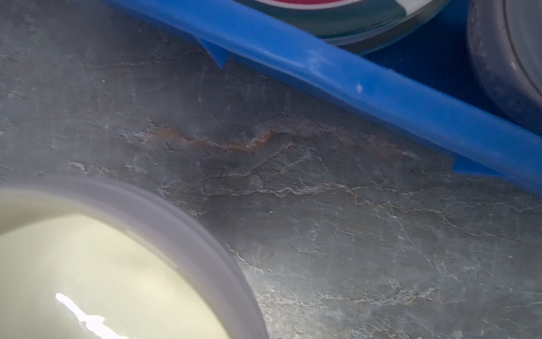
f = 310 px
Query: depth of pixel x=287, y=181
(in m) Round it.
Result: 0.21 metres or so.
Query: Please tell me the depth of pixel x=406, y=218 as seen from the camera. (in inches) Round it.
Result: Around 8 inches.
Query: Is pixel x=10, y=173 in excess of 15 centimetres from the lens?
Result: yep
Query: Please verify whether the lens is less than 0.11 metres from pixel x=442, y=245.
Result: nope
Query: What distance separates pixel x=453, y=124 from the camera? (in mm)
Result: Roughly 104 millimetres.
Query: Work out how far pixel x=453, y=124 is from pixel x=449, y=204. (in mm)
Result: Close to 117 millimetres.
